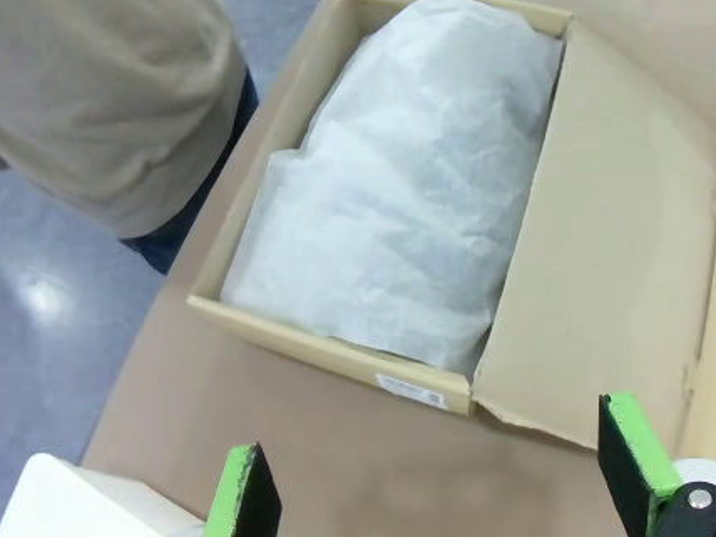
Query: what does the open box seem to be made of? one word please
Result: cardboard
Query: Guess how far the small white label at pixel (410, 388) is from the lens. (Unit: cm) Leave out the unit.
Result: 40.8
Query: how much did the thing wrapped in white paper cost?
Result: i can't tell its price from the photo.
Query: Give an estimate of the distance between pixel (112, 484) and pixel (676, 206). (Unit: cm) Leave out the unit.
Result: 53.2
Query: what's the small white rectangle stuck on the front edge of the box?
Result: a label
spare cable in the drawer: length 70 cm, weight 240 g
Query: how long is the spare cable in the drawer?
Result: 70 cm
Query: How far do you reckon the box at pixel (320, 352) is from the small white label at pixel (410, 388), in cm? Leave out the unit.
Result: 6.6
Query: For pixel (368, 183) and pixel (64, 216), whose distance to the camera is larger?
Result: pixel (64, 216)
